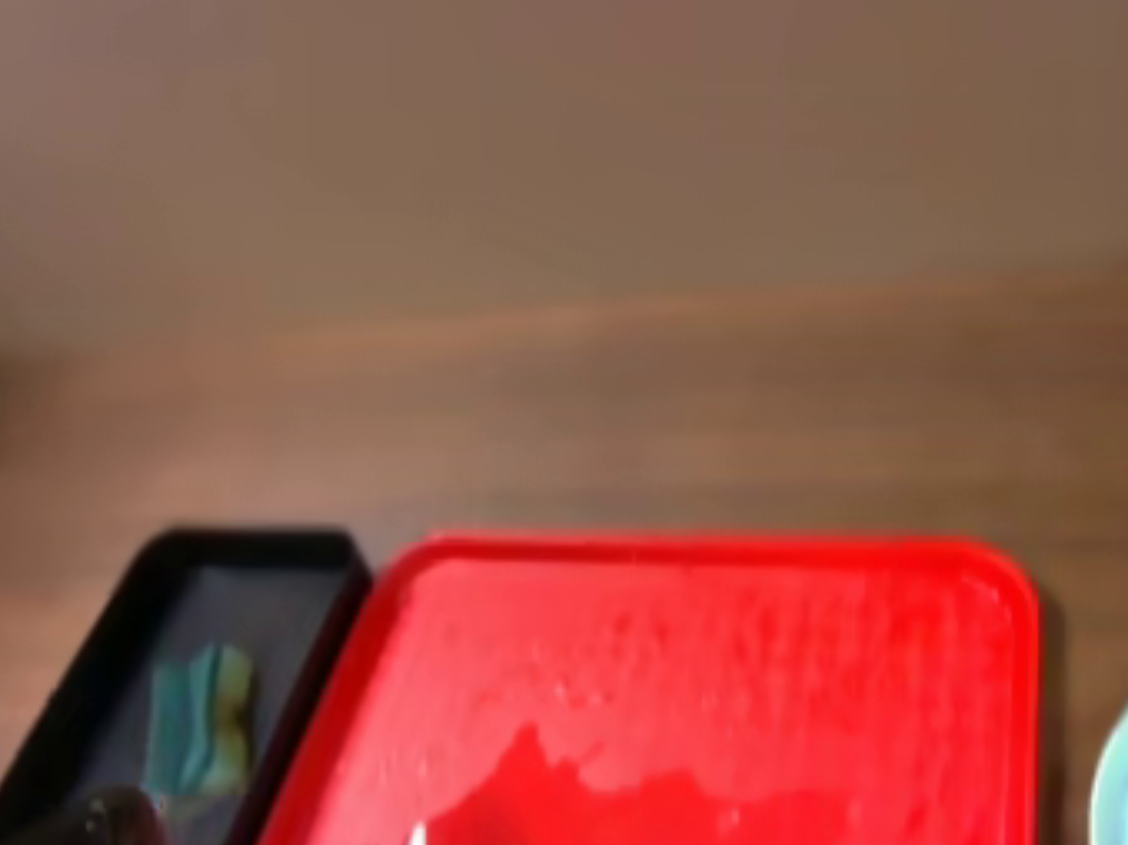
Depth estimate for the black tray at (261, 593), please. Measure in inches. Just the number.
28.8
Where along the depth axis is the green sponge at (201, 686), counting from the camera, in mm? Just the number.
655
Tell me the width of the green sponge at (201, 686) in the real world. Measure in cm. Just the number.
5.8
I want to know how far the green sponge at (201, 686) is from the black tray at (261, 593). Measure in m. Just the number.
0.090
